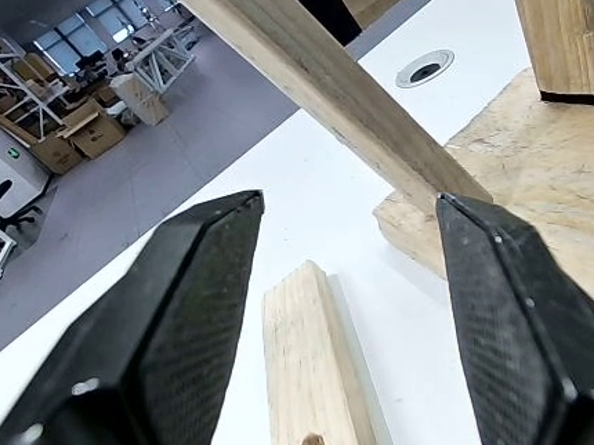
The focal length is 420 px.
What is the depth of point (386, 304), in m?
0.210
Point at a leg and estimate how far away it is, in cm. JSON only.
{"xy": [312, 383], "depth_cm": 17.0}
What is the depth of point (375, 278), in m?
0.226
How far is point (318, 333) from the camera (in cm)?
18.9
